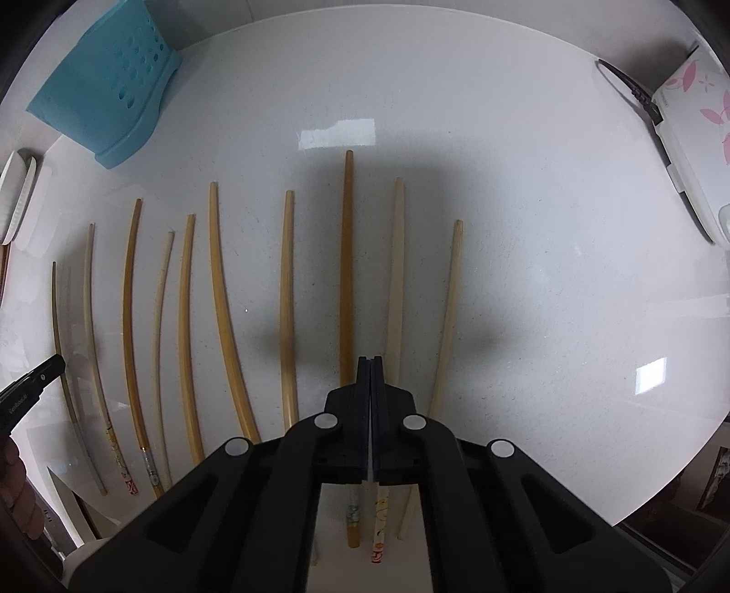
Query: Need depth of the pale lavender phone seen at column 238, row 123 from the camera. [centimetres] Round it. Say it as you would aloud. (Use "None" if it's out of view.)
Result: None
Query: what is distance of the point at column 349, row 448 to the camera
[centimetres] Round it. Say it as you would aloud.
Result: Seven centimetres.
